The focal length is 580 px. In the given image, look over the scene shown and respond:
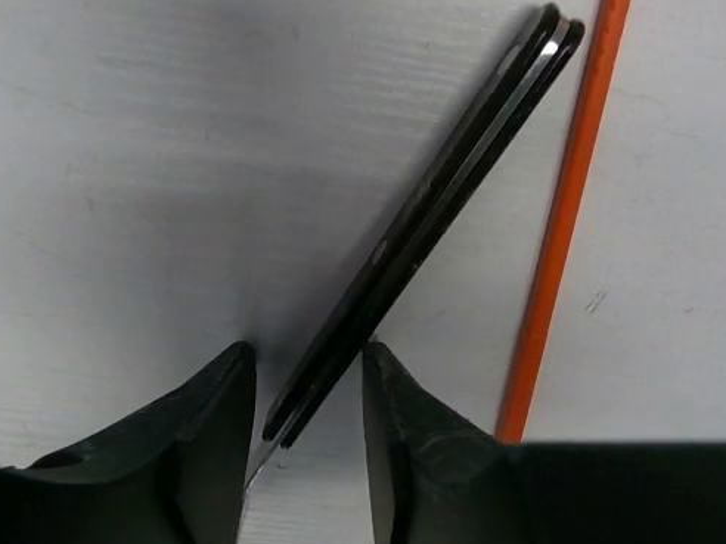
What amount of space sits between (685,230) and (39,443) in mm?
178

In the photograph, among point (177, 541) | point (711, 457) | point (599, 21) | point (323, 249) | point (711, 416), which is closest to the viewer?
point (711, 457)

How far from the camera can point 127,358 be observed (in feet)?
0.47

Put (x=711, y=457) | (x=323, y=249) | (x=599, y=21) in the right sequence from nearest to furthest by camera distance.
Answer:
(x=711, y=457)
(x=599, y=21)
(x=323, y=249)

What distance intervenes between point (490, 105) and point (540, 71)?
0.036ft

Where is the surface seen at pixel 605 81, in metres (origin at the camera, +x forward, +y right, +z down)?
(0.118, 0.048, -0.038)

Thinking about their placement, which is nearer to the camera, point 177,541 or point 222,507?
point 177,541

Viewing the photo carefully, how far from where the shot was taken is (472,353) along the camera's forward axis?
0.502 feet

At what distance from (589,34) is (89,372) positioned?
0.14 meters

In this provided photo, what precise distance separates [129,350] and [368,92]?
0.283ft

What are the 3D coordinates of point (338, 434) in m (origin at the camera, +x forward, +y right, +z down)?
(0.164, -0.007, 0.046)

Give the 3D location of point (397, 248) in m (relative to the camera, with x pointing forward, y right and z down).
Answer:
(0.130, 0.008, -0.005)

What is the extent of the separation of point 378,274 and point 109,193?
0.202ft

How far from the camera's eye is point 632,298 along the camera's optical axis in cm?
14.9

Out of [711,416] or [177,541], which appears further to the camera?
[711,416]

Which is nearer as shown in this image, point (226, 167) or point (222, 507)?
point (222, 507)

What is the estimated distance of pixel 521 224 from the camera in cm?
13.5

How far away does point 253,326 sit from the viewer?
143 mm

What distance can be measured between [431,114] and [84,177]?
0.242 feet

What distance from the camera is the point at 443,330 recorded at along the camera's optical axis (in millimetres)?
149

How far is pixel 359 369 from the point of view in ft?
0.50

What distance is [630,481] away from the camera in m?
0.03

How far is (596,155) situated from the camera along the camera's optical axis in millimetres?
128
